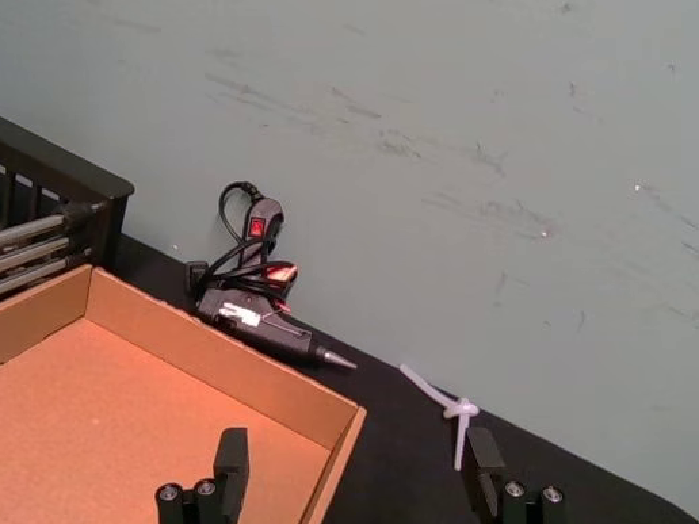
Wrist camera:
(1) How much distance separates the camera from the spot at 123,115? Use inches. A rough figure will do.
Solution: 17
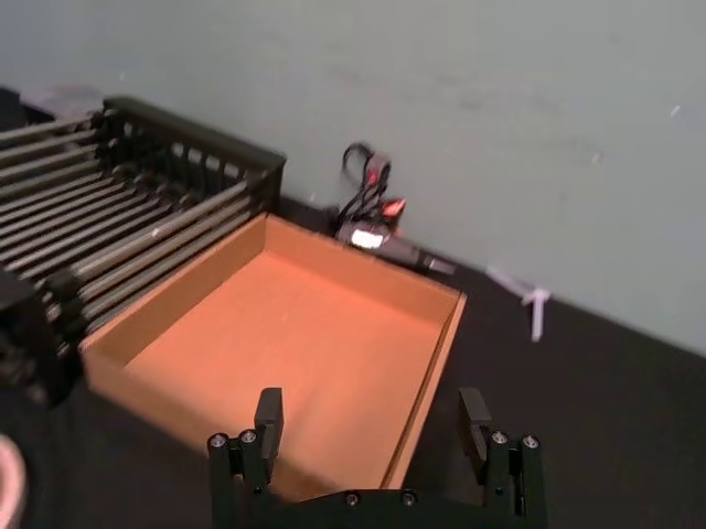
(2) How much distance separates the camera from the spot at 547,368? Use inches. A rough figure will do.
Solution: 15
